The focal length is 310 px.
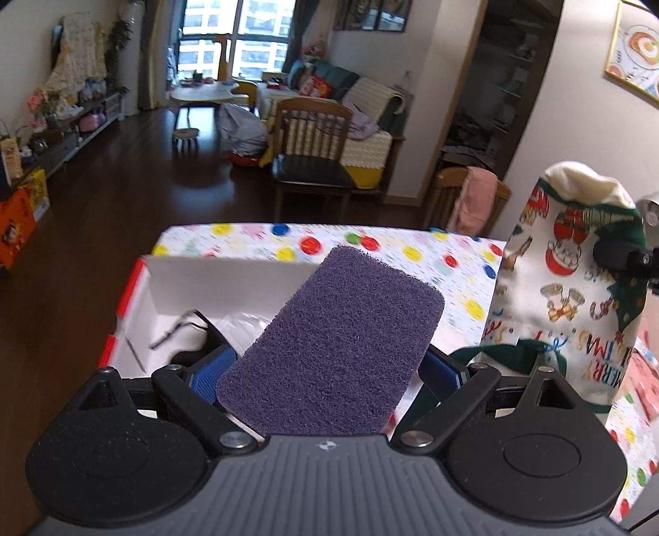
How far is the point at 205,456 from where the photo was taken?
0.051 metres

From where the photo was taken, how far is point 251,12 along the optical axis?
3247 millimetres

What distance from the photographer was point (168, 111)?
3478mm

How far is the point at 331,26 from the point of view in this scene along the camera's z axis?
10.686 feet

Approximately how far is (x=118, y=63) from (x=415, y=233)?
4426 mm

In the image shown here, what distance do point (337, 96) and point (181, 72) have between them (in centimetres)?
307.7

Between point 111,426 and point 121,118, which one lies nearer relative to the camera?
point 111,426

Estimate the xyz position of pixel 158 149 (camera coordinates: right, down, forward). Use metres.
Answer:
(-1.629, -1.202, 2.492)

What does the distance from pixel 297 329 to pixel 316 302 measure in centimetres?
1.4

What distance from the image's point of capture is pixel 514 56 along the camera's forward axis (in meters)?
2.123

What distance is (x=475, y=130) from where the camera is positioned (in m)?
3.058

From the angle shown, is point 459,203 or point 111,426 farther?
point 459,203

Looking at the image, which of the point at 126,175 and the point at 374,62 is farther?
the point at 374,62

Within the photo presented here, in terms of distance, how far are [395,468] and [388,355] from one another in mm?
66

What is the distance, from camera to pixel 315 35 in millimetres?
3485

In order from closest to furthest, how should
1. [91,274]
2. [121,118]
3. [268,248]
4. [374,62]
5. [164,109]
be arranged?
[268,248] → [91,274] → [374,62] → [121,118] → [164,109]

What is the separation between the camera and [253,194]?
2.095 m

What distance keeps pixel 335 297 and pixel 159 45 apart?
4984 mm

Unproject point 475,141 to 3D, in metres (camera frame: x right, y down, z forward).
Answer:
(1.721, -1.534, 3.055)

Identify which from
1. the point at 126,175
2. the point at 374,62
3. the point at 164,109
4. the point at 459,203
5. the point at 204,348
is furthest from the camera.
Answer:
the point at 164,109

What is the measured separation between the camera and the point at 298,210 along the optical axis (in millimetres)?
1919

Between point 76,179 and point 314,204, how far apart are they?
210.1 centimetres

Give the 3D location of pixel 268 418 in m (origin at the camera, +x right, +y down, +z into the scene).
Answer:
(-0.020, 0.049, 0.095)
